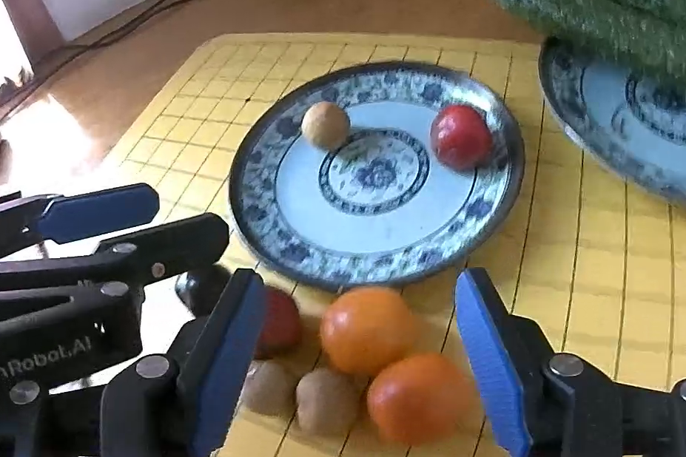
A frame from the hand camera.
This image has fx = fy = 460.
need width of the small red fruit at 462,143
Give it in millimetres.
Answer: ~27 millimetres.
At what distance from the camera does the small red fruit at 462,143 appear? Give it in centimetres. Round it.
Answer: ~20 centimetres.
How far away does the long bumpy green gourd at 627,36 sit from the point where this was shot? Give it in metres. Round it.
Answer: ~0.20 metres.
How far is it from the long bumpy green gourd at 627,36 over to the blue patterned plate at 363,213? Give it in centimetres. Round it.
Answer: ~16 centimetres.
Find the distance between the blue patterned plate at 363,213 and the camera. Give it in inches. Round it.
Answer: ~8 inches.
